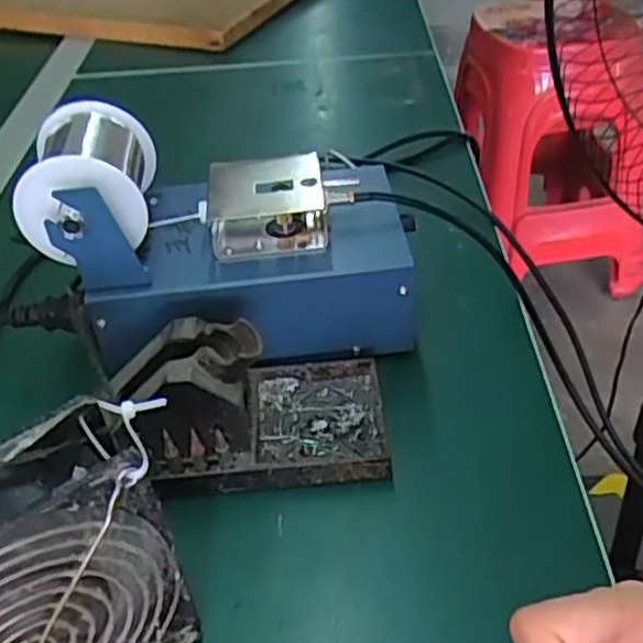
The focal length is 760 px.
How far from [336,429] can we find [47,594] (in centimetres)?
18.5

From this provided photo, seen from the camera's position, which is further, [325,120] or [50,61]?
[50,61]

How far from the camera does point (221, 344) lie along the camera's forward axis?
0.382 m

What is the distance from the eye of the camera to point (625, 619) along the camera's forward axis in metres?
0.245

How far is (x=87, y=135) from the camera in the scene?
17.41 inches

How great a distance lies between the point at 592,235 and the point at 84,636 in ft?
4.687

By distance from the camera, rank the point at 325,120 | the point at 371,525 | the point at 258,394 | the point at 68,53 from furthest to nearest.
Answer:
the point at 68,53
the point at 325,120
the point at 258,394
the point at 371,525

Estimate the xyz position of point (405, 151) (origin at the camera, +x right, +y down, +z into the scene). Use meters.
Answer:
(0.069, -0.139, 0.621)

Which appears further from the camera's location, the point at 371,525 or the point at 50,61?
the point at 50,61

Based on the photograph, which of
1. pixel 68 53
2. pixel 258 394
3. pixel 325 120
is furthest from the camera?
pixel 68 53

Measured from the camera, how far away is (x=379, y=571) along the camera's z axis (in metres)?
0.352

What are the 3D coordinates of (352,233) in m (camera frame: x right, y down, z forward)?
(0.018, -0.051, 0.440)

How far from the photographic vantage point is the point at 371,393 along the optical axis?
0.422m

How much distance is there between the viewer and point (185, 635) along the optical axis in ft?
1.057

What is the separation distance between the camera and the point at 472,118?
1649 mm

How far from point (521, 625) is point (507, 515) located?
13.3 cm

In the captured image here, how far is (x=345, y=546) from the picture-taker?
0.362 metres

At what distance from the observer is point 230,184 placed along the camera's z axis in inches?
17.12

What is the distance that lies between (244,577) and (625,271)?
1.428 metres

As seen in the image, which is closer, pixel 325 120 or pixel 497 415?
pixel 497 415

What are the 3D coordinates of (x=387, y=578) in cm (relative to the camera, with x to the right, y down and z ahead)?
(3.0, 11.8, 34.9)

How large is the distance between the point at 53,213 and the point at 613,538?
36.32 inches

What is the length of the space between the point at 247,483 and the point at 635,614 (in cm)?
19.8
